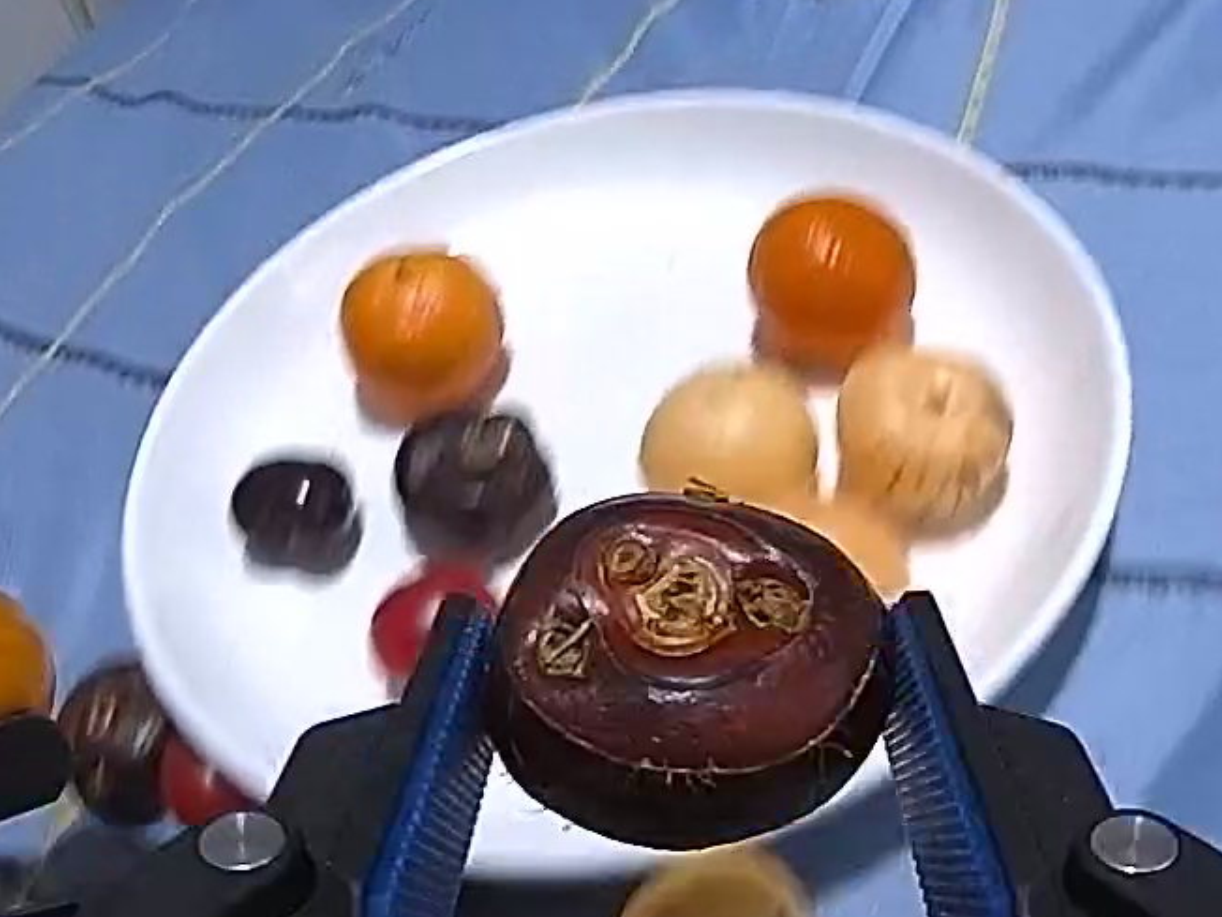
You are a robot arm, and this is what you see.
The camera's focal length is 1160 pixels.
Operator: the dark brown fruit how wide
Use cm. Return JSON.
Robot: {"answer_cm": 3.9}
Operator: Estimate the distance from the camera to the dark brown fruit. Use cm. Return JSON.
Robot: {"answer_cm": 10.6}
